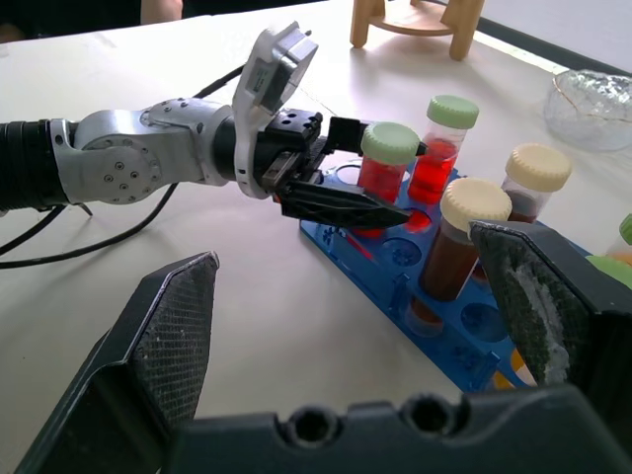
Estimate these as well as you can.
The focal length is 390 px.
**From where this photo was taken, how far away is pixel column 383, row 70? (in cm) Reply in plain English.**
Pixel column 383, row 70 is at a depth of 60.1 centimetres.

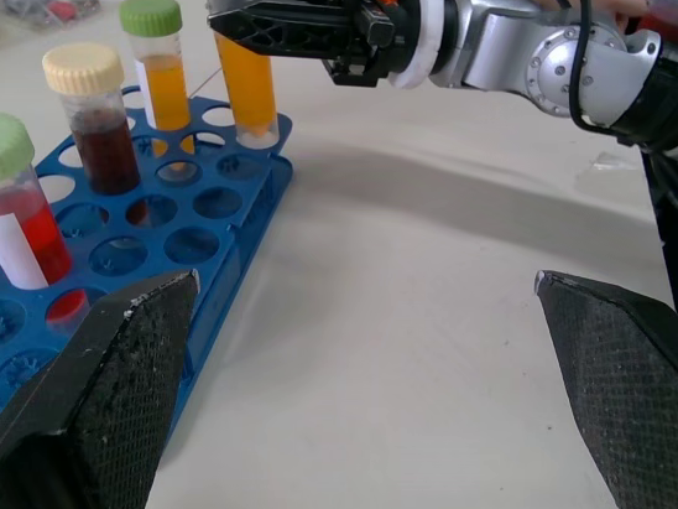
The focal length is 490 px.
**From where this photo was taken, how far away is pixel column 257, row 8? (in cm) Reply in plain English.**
Pixel column 257, row 8 is at a depth of 24.4 centimetres.

